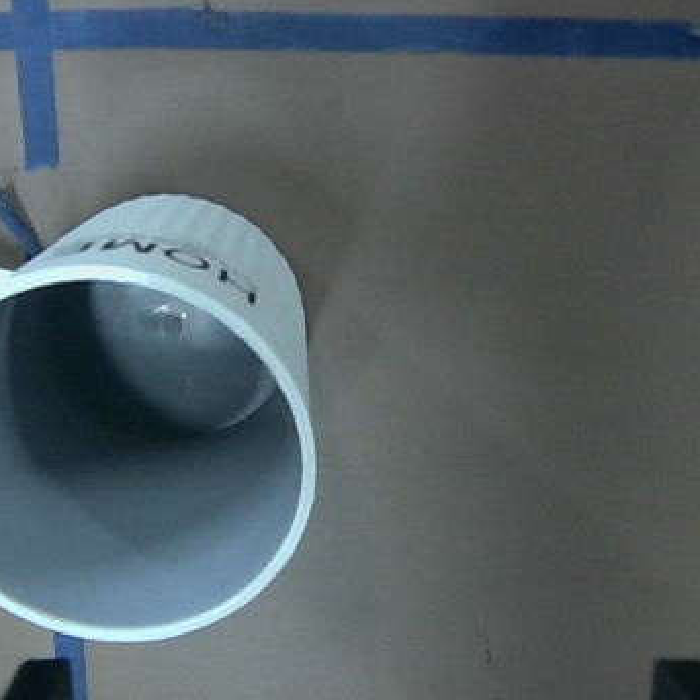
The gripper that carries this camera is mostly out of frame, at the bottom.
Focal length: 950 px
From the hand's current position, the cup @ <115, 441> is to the left.
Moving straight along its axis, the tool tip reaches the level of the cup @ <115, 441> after 124 mm.
